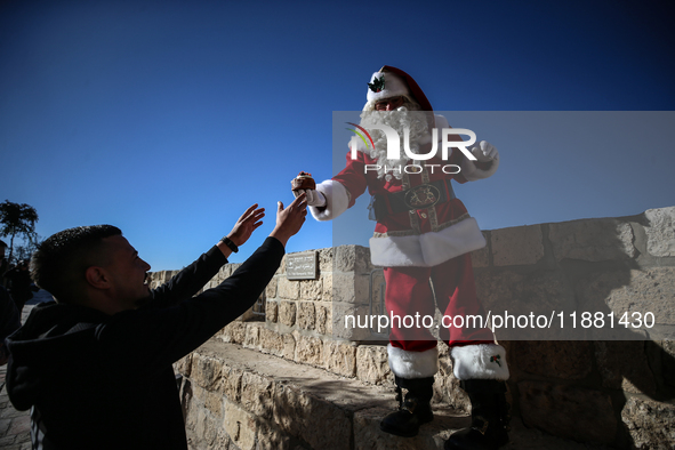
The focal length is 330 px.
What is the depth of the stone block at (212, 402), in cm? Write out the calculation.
Edges: (214, 392), (214, 413)
True size ≈ 23.7 cm
Size in pixels = 413 − 392 = 21 px
Distance from the camera = focal length × true size / size in pixels = 330 × 23.7 / 21 = 372.4 cm
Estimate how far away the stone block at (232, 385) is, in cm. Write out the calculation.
Edges: (234, 368), (233, 400)
True size ≈ 32.6 cm
Size in pixels = √((234 − 233)² + (400 − 368)²) = 32 px
Distance from the camera = focal length × true size / size in pixels = 330 × 32.6 / 32 = 336.2 cm
